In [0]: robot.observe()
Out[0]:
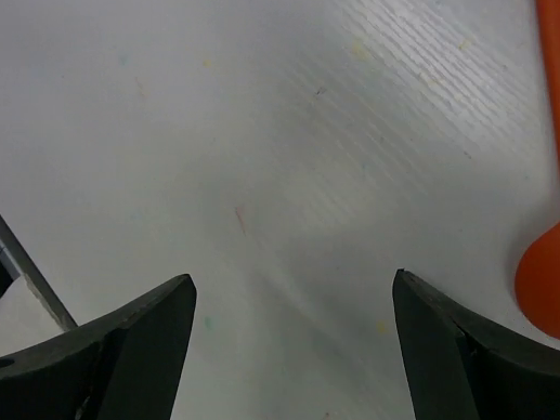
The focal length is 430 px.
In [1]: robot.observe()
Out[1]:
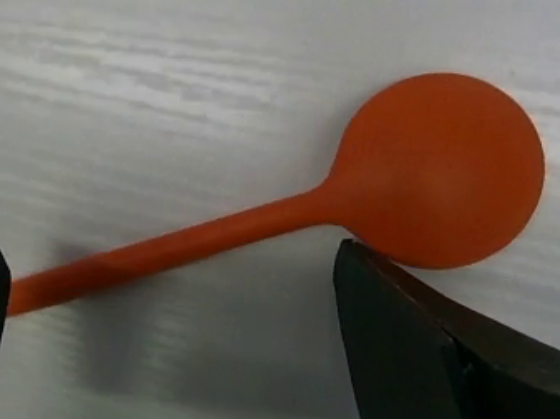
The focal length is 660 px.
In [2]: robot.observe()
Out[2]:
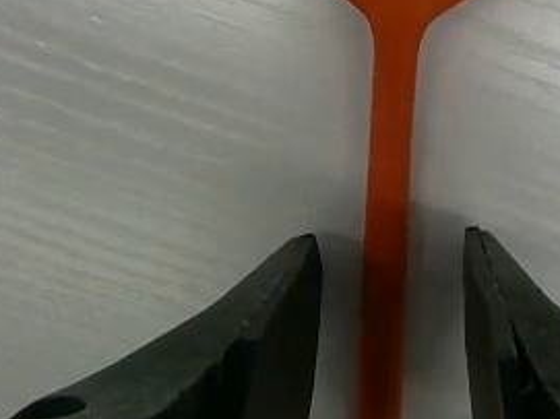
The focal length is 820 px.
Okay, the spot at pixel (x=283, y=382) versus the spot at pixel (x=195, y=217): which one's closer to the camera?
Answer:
the spot at pixel (x=283, y=382)
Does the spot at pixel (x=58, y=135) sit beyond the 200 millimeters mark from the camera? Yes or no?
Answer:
no
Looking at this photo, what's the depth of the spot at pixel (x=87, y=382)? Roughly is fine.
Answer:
88 millimeters
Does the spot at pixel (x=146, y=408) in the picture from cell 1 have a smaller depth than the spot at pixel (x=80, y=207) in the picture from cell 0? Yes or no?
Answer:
yes
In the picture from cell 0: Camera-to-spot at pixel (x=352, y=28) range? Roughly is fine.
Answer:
166 millimeters
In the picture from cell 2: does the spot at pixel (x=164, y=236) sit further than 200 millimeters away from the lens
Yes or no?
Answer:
no
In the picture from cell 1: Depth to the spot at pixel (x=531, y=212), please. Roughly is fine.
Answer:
140 millimeters
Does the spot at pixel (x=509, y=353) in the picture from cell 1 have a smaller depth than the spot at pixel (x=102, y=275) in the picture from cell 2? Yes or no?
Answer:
yes
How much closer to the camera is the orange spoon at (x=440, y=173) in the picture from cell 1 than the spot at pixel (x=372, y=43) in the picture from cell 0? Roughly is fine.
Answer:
22 millimeters
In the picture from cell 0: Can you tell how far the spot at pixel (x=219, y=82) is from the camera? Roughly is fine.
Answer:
193 millimeters
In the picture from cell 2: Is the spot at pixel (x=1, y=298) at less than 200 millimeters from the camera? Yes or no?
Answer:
yes
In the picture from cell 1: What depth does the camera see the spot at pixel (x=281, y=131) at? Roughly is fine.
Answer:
152 millimeters
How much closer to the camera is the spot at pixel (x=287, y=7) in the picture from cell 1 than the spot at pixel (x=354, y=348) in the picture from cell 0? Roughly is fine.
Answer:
27 millimeters
